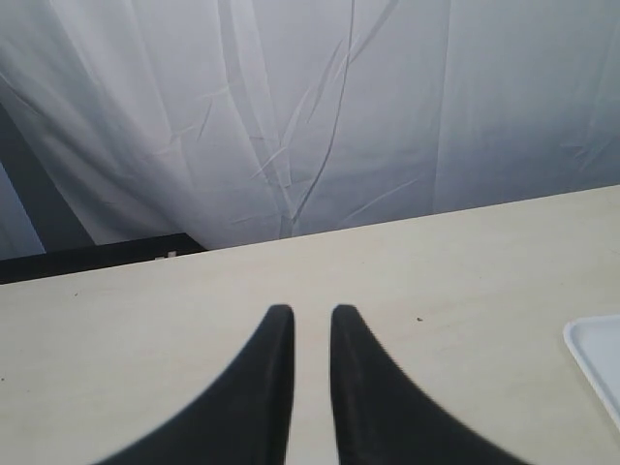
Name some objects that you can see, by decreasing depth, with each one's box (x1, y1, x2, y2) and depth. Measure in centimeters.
white curtain: [0, 0, 620, 247], 70.5 cm
white plastic tray: [564, 315, 620, 429], 47.9 cm

